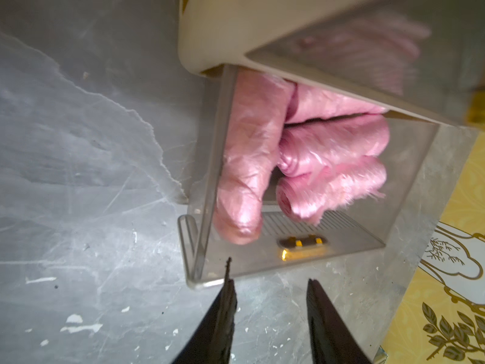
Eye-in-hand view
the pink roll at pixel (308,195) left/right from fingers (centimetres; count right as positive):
3.0
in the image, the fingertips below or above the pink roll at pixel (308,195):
below
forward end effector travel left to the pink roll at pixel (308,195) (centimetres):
6.9
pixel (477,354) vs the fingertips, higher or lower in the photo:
lower
